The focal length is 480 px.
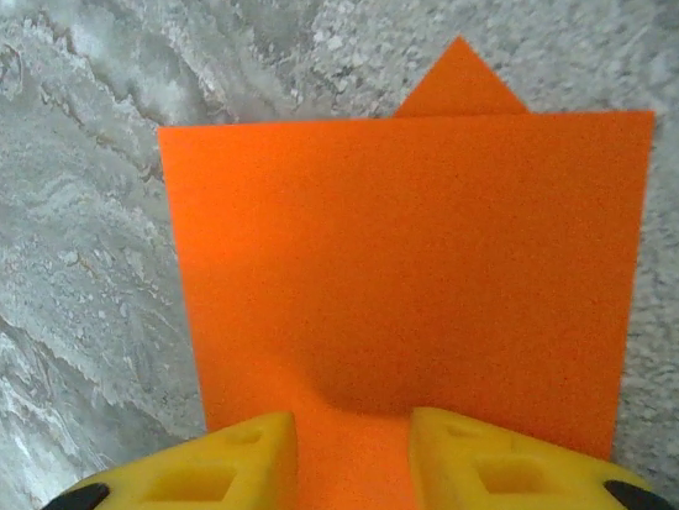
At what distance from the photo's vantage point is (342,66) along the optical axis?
0.277ft

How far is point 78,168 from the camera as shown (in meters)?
0.150

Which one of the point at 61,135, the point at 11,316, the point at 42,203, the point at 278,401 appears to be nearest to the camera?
the point at 278,401

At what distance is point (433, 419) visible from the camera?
0.083 meters

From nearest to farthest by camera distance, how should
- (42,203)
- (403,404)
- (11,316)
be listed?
(403,404), (42,203), (11,316)

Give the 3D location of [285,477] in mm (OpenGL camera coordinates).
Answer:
(-9, -37, -81)

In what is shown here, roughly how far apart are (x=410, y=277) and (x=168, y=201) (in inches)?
2.55

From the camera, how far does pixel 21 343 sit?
8.74 inches

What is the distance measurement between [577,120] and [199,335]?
3.85 inches

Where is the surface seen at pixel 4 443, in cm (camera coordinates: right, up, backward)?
(-19.3, -10.9, -28.1)

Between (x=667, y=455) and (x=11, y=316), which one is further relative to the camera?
(x=11, y=316)

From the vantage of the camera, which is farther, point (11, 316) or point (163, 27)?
point (11, 316)

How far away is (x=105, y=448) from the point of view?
19.3 centimetres

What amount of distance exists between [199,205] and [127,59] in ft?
0.149

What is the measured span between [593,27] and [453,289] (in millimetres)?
42

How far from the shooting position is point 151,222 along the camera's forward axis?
0.133m

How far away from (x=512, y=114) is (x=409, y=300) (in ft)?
0.116

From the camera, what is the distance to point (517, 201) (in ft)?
0.229

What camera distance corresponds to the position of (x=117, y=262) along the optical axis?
14.9 centimetres

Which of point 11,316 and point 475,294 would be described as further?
point 11,316

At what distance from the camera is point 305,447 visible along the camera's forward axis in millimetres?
114

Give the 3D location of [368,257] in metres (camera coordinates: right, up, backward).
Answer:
(0.005, 0.000, -0.087)

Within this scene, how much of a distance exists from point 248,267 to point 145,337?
6.5cm
